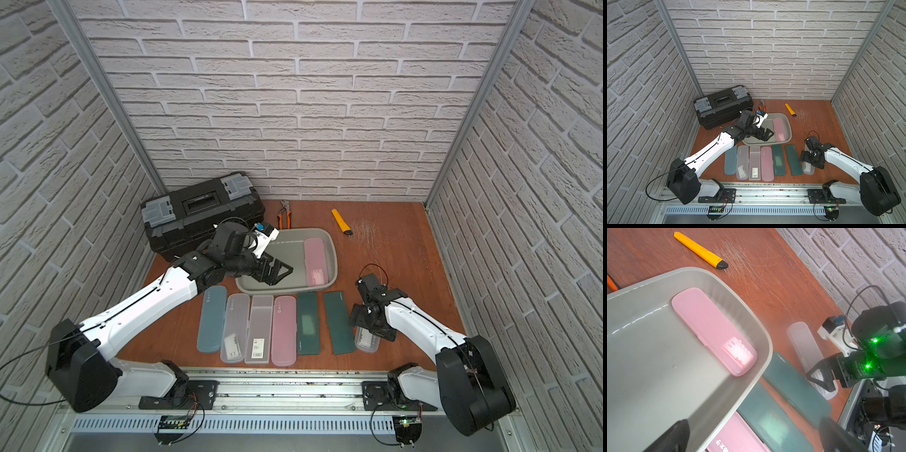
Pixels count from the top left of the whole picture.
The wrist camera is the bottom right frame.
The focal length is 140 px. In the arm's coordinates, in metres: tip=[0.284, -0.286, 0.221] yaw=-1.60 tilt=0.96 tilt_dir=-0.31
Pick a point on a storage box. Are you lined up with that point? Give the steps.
Storage box: pixel (633, 356)
Going straight down, the gripper lands at: (721, 418)
Gap right in the picture ~ -0.155 m
Gap up in the picture ~ 0.093 m
Picture right, in the arm's axes = (cos(yaw), sin(yaw)) = (cos(-1.60), sin(-1.60)) = (-0.029, -1.000)
Picture up, in the arm's axes = (-sin(yaw), cos(yaw)) = (1.000, -0.029)
Move = gap right * picture right + gap up * picture up = -0.155 * (-0.029, -1.000) + 0.093 * (1.000, -0.029) = (0.097, 0.152) m
Goal = tip + move = (0.284, -0.286) + (0.097, 0.152) = (0.381, -0.134) m
Distance to move = sqrt(0.097**2 + 0.152**2) = 0.180 m
Lined up (within 0.02 m)? 0.180 >= 0.02, so no
